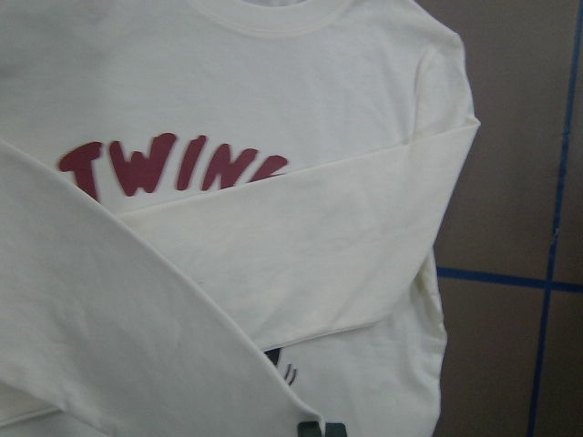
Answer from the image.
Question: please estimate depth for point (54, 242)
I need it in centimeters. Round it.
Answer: 21 cm

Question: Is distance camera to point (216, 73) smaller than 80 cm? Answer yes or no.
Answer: yes

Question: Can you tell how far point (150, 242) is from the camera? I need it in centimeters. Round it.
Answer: 32 cm

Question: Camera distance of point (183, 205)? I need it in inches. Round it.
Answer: 13 in

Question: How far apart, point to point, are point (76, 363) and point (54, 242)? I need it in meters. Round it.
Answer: 0.06 m

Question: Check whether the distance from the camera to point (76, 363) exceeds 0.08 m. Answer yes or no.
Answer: yes

